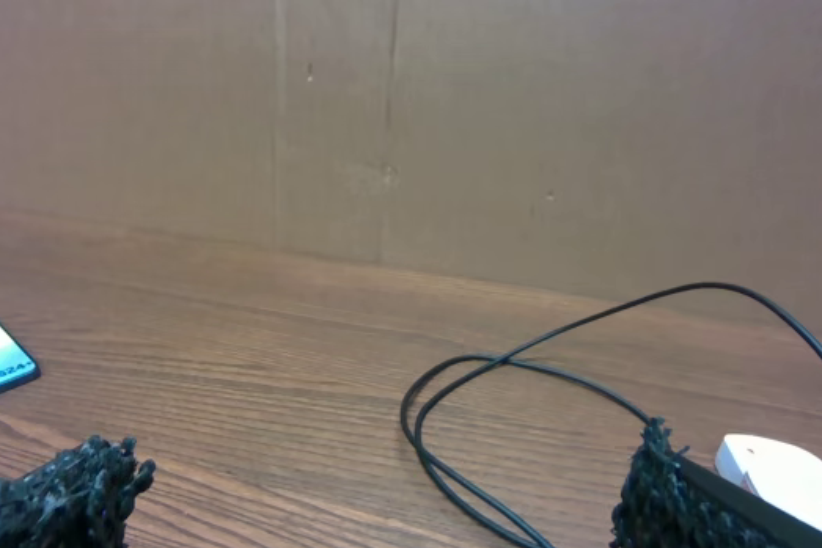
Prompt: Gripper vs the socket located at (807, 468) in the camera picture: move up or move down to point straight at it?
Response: down

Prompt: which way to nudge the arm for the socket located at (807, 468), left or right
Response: right

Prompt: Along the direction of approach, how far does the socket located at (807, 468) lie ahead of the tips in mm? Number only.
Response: 178

